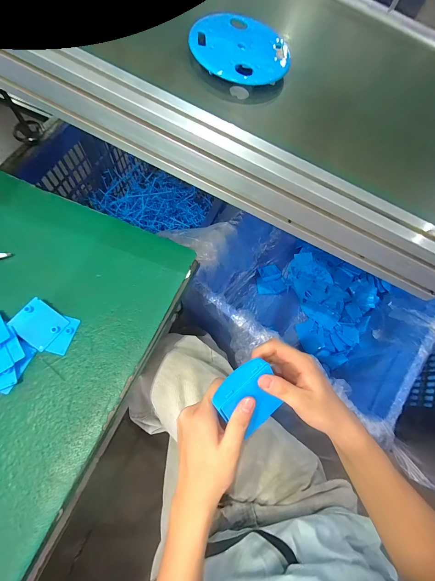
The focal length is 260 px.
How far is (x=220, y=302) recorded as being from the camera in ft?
1.675

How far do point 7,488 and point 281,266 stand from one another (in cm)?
84.7

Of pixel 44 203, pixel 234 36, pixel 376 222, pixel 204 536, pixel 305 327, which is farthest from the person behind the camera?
pixel 305 327

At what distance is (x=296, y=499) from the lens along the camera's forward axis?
0.369 m

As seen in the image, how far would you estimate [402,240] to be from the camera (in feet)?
0.997

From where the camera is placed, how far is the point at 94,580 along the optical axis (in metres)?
0.819

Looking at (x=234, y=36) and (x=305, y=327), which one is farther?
(x=305, y=327)

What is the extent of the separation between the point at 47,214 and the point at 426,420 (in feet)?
2.826

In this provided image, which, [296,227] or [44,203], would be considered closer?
[296,227]

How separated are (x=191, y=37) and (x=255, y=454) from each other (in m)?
0.574

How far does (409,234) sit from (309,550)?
39.3 cm

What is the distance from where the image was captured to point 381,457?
0.871 feet

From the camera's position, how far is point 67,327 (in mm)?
367

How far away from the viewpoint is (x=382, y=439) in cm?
45.1

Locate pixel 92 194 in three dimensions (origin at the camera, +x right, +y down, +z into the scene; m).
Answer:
(-0.507, -0.388, 1.040)

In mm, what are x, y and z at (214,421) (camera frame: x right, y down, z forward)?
(-3, 124, 244)

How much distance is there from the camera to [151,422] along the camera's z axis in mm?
443

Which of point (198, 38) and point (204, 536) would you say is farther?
point (198, 38)

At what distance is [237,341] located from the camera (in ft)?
1.665

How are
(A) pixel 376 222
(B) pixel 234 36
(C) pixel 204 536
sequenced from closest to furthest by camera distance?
(C) pixel 204 536 → (A) pixel 376 222 → (B) pixel 234 36

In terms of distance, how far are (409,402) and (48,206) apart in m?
0.879

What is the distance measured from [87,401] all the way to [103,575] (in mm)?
936

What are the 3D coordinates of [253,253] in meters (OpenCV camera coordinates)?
(0.119, -0.122, 0.864)
